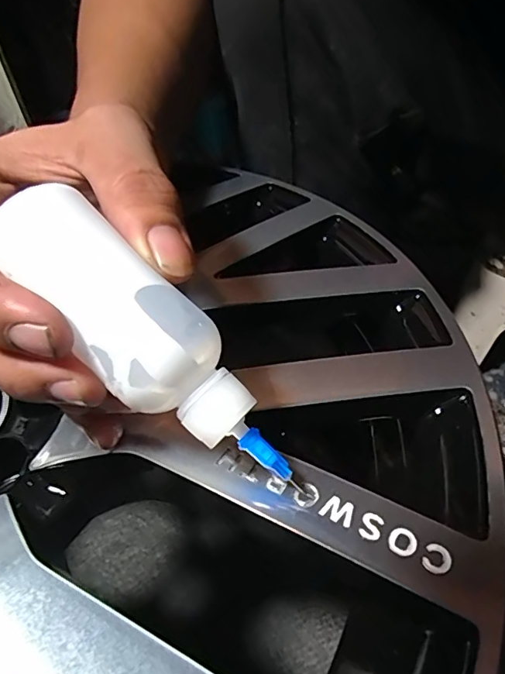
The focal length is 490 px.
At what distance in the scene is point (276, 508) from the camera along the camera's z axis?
0.14 metres

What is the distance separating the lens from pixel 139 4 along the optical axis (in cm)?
29.3

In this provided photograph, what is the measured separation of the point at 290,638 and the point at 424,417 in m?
0.21

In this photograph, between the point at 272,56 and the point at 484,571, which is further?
the point at 272,56

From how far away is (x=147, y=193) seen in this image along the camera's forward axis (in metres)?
0.15

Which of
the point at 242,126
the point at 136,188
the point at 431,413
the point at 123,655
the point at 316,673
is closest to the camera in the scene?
the point at 123,655

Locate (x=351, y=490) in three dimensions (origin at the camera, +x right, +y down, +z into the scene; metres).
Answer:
(0.029, 0.045, 0.140)

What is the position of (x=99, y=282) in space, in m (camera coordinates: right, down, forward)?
(-0.040, -0.014, 0.133)

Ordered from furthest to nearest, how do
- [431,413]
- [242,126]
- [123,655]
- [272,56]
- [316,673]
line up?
[242,126] → [272,56] → [316,673] → [431,413] → [123,655]

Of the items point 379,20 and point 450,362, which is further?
point 379,20

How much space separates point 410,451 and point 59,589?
0.12 meters

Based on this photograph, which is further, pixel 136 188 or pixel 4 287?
pixel 136 188

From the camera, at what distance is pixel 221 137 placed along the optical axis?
0.36 metres

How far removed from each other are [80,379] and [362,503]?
0.09m

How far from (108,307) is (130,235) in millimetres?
27

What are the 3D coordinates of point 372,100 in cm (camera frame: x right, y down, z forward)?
(8.1, -15.8, 33.3)

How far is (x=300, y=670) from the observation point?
285 mm

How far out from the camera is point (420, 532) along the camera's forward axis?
129 mm

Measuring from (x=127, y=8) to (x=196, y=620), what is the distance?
14.66 inches

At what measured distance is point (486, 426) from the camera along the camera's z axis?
154 mm

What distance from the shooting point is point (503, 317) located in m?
0.61

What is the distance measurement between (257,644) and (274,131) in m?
0.35

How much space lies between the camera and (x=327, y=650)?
29.4 cm
